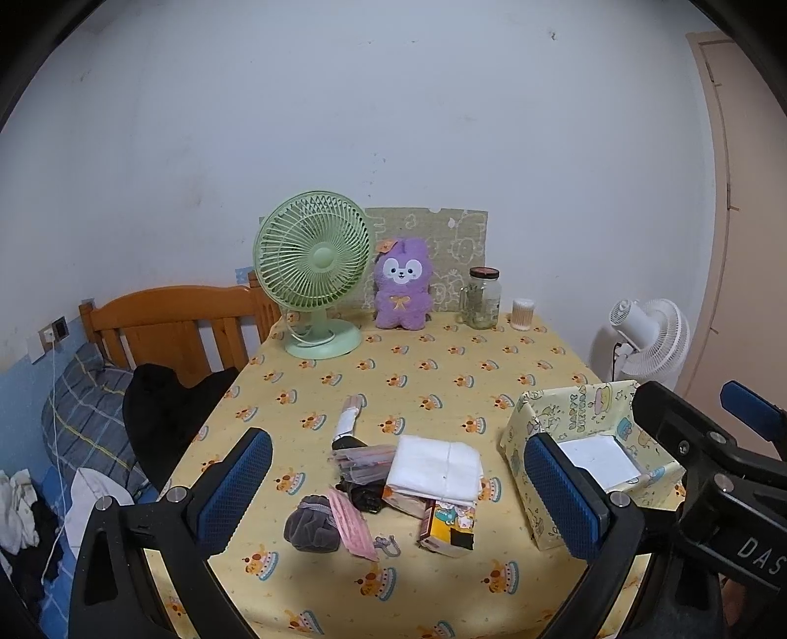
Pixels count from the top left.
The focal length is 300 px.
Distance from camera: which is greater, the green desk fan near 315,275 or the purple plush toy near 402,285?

purple plush toy

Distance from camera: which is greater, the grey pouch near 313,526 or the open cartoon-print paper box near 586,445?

open cartoon-print paper box

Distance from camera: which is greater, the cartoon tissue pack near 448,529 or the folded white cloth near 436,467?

folded white cloth

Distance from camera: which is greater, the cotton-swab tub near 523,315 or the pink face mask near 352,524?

cotton-swab tub

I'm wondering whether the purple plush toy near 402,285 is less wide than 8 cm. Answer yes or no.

no

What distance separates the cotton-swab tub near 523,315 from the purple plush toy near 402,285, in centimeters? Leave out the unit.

30.4

